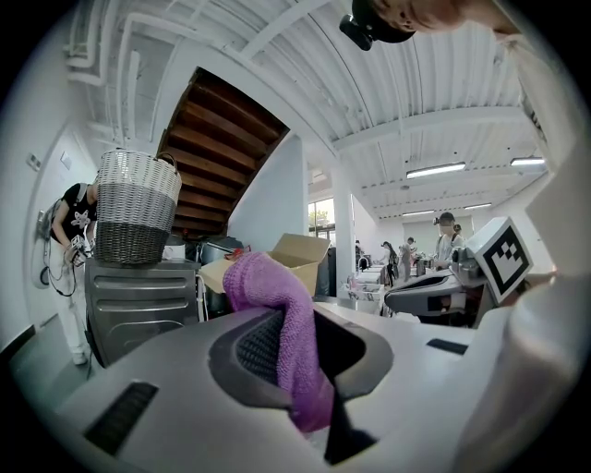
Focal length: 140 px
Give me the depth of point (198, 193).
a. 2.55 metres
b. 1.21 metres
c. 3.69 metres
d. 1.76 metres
d. 1.76 metres
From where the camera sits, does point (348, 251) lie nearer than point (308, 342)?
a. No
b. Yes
a. No
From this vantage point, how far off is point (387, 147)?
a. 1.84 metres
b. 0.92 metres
a. 1.84 metres
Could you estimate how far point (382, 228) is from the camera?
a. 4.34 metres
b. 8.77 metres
a. 4.34 metres
